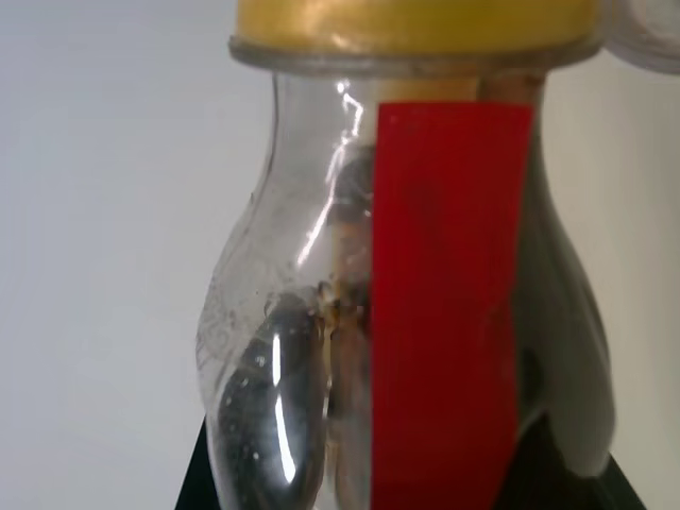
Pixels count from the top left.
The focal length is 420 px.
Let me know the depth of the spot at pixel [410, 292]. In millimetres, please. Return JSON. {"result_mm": 106}
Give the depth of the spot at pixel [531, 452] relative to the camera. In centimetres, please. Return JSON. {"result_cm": 5.7}
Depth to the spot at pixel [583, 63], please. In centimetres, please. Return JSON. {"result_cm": 24.3}
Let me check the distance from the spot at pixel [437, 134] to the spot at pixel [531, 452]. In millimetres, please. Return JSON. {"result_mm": 143}
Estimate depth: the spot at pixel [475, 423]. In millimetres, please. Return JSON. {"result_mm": 63}
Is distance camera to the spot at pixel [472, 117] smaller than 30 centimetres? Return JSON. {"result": true}
